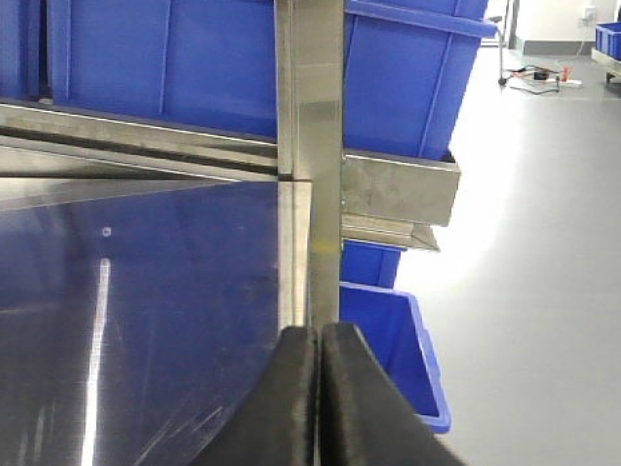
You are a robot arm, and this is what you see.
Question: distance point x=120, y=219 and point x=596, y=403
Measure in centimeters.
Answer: 139.5

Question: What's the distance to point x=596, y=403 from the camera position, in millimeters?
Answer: 1599

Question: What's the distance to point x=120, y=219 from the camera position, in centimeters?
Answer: 56.9

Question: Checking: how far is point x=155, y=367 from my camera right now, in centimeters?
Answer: 38.1

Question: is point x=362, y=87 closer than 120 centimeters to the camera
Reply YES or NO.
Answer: YES

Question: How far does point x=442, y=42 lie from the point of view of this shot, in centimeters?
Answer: 69.5

